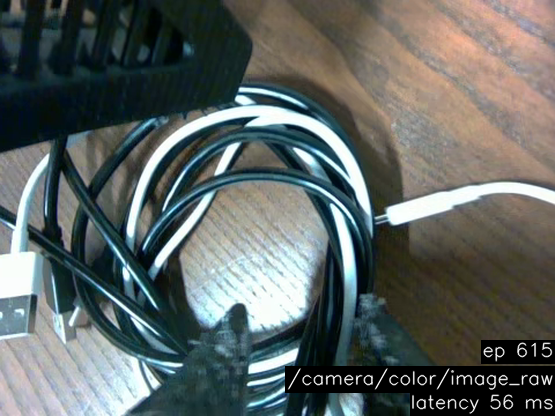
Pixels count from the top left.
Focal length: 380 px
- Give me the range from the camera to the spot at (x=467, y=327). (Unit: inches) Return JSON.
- {"estimate_in": 4.0}
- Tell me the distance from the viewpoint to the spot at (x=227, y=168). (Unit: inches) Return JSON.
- {"estimate_in": 5.2}
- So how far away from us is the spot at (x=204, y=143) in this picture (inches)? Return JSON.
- {"estimate_in": 5.4}
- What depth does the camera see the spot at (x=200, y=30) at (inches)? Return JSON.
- {"estimate_in": 2.7}
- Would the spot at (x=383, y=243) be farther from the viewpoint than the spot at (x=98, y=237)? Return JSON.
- {"estimate": false}
